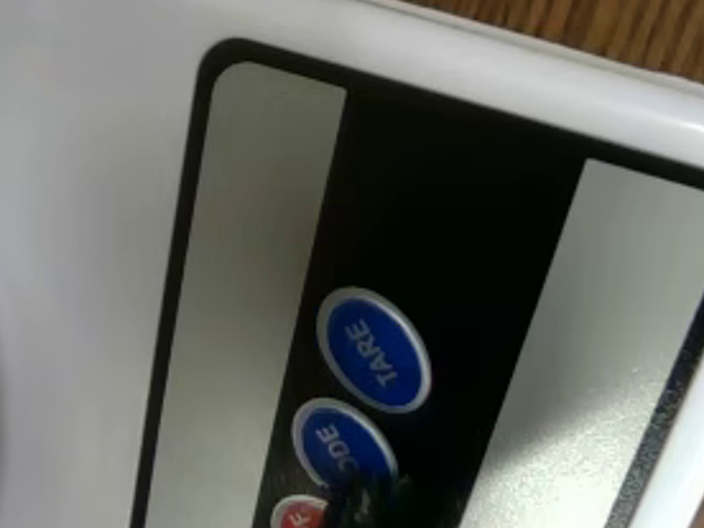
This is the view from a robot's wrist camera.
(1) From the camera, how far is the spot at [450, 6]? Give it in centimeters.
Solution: 9.3 cm
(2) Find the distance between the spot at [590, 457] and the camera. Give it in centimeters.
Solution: 8.8 cm
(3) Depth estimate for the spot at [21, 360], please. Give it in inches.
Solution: 4.1 in
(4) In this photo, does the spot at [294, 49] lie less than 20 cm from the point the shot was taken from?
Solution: yes
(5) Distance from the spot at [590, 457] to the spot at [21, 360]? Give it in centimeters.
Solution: 6.9 cm
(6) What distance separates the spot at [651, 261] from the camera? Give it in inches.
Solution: 3.1 in
